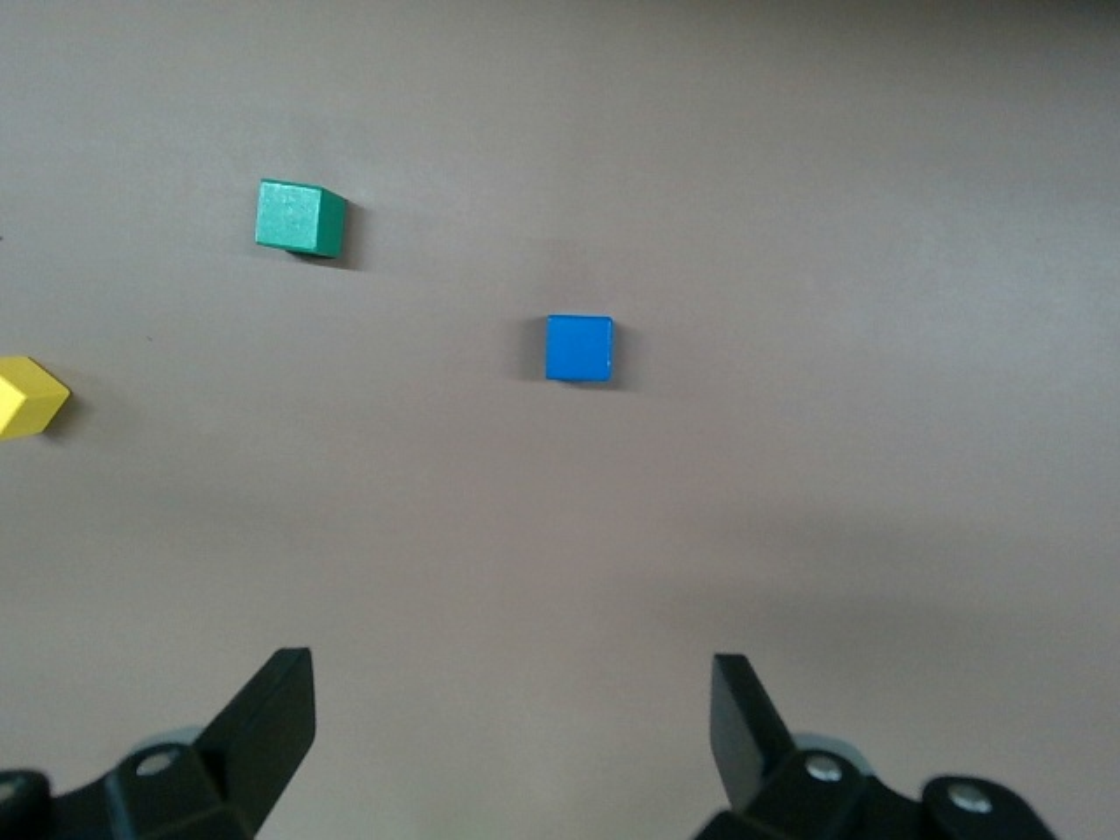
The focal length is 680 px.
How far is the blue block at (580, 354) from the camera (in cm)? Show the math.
Physical size ≈ 5.0 cm
Opposite edges: (580, 315), (580, 380)
Size in pixels = 380 - 315 = 65 px
Depth = focal length · physical size / size in pixels = 680 · 5.0 / 65 = 52.3 cm
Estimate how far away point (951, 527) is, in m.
0.581
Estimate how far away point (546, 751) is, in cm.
62.1
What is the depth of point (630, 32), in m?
0.535
